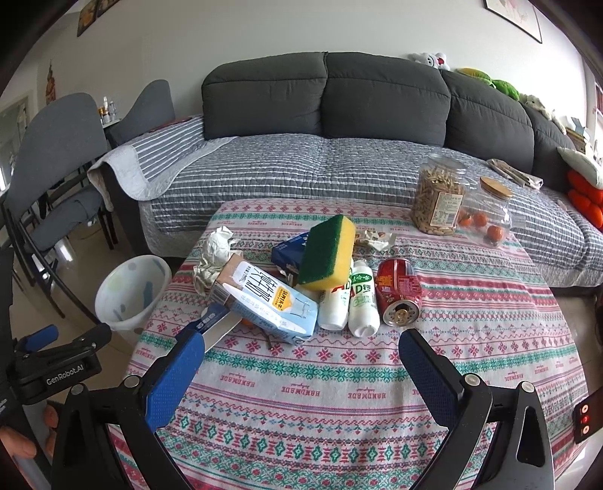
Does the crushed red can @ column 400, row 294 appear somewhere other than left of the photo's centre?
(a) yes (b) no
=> a
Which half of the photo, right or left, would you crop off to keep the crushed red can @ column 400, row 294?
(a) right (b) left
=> b
